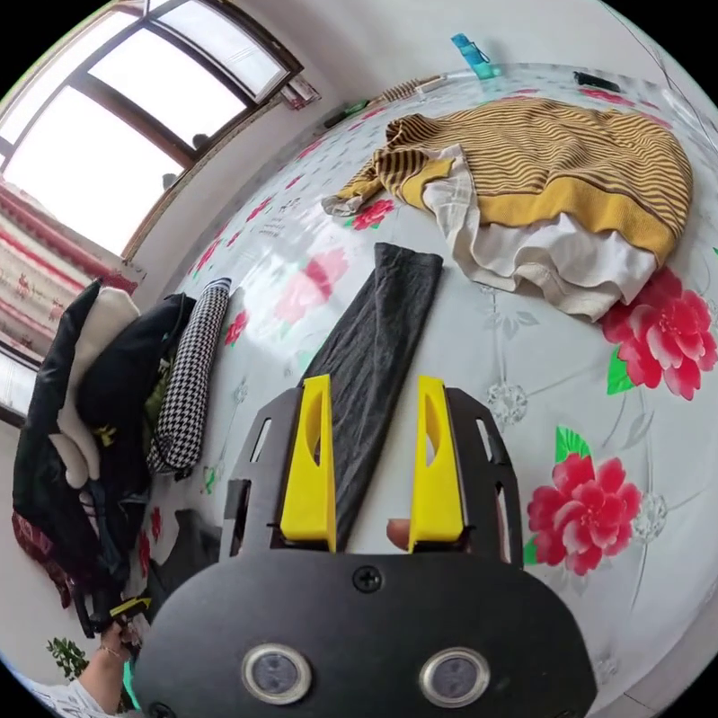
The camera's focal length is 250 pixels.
**What's the camera's distance to pixel x=542, y=384? (Unit: centimeters) Leave out the unit.**
15

**What's the distance to pixel x=406, y=463 from the camera position? (Unit: centimeters) Leave out the unit.**
18

**I need to know which of pixel x=553, y=339 and pixel x=234, y=256 is farther from the camera.**
pixel x=234, y=256

**Of pixel x=320, y=190 and pixel x=474, y=217, which lies nearer to the camera?**
pixel x=474, y=217

**What distance separates pixel x=540, y=367 from the camera? (Unit: centimeters) Leave out the unit.**
16

